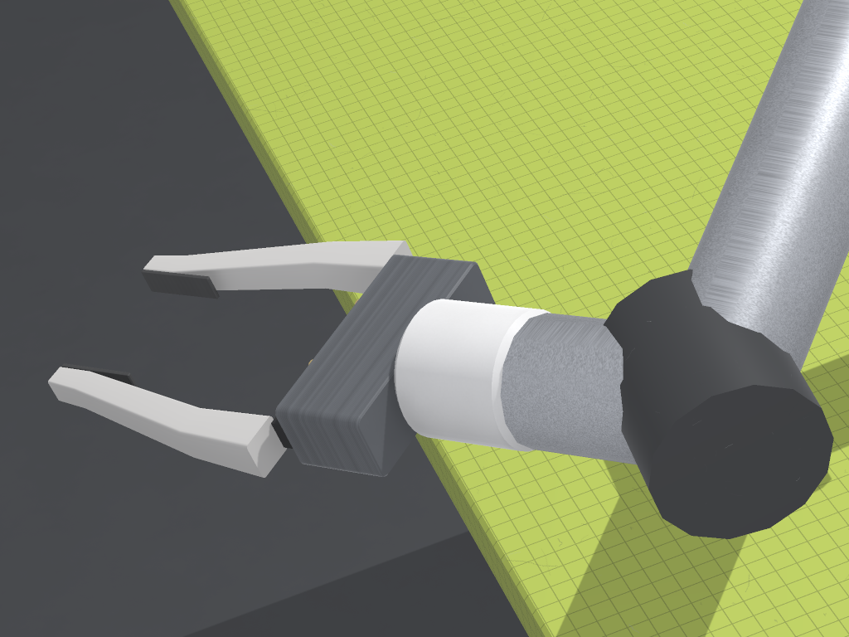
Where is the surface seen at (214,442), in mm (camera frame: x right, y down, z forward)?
(-78, 46, 894)

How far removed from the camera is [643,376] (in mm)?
803

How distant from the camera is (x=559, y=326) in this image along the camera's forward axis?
0.844 metres

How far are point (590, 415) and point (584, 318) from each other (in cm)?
4.2

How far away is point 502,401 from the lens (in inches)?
33.24

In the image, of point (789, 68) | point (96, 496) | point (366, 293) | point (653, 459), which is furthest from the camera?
point (96, 496)

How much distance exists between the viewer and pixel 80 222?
247.3 cm

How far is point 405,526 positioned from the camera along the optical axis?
2.008 meters

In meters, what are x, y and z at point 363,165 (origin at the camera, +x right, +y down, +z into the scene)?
(-0.032, -0.080, 1.258)

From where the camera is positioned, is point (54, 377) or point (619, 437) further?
point (54, 377)

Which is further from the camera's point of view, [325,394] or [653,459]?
[325,394]

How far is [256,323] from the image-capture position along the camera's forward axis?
227.7cm

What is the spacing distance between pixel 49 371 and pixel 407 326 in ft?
4.683

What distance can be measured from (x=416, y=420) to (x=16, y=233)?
1664mm

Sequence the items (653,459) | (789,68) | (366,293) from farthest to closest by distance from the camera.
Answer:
(366,293) → (789,68) → (653,459)

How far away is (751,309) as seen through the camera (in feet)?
2.654

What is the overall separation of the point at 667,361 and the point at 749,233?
0.058 metres

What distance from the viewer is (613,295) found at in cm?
112.9

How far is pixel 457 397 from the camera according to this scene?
854mm

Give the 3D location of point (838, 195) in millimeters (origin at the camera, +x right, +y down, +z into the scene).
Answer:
(143, -43, 831)

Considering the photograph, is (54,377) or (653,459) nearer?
(653,459)

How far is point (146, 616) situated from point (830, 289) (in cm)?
122.9

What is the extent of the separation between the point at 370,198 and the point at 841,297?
0.261m
